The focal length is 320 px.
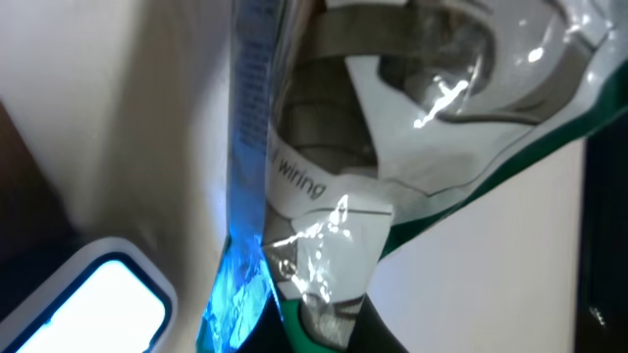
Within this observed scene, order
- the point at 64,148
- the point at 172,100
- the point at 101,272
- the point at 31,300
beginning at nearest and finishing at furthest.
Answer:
the point at 31,300
the point at 101,272
the point at 172,100
the point at 64,148

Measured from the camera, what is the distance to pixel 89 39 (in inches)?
7.44

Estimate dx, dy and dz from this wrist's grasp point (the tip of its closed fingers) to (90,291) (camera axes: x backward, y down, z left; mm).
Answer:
(-69, 26, 114)

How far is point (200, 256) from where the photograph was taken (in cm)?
24.3

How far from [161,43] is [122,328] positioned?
6.52 inches

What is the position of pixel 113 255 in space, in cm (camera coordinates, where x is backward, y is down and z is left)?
(-17.4, 4.4, 10.9)

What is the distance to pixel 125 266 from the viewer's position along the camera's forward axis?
0.180m

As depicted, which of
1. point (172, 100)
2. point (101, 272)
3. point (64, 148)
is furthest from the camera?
point (64, 148)

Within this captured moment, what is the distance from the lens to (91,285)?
164 millimetres

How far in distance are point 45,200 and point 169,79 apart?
13.4 cm

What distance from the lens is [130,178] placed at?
223 mm

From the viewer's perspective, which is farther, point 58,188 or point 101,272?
point 58,188

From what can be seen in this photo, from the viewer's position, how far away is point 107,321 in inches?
6.76

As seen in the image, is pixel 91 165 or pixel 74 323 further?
pixel 91 165

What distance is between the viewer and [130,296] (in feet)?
0.601

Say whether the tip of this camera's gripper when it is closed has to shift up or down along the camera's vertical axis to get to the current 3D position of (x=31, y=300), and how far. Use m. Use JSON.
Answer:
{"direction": "down", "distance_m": 0.022}

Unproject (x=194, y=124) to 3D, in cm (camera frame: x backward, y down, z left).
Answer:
(-20.1, -3.2, 7.4)

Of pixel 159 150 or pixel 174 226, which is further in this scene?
pixel 174 226

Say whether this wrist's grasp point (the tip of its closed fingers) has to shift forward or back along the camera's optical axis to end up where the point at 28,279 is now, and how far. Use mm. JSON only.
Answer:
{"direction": "forward", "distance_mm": 63}

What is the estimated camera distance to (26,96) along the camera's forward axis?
8.20 inches

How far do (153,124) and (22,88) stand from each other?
90 millimetres

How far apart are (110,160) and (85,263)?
84mm

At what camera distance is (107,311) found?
171 mm

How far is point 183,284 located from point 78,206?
0.324 ft

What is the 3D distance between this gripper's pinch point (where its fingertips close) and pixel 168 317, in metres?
0.156

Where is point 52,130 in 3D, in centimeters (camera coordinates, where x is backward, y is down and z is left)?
(-21.6, -3.0, 17.7)

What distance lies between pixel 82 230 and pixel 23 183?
5.2 centimetres
